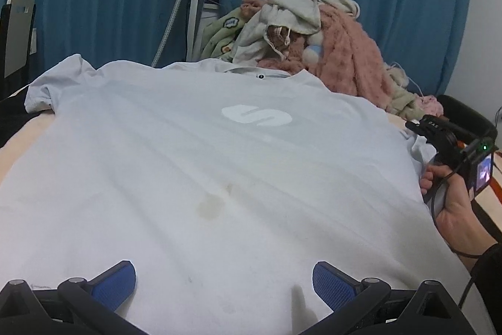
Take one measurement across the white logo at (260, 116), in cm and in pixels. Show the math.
True size ≈ 10.1 cm
Opposite edges: (221, 110), (291, 121)
Apparent size = √((291 − 221)² + (121 − 110)²) = 71 px
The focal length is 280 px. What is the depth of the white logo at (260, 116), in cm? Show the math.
Depth = focal length × true size / apparent size = 280 × 10.1 / 71 = 39.8 cm
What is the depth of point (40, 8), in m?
1.23
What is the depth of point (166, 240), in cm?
19.5
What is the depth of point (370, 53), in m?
0.94
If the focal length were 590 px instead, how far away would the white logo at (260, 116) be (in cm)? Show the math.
Depth = focal length × true size / apparent size = 590 × 10.1 / 71 = 83.9 cm
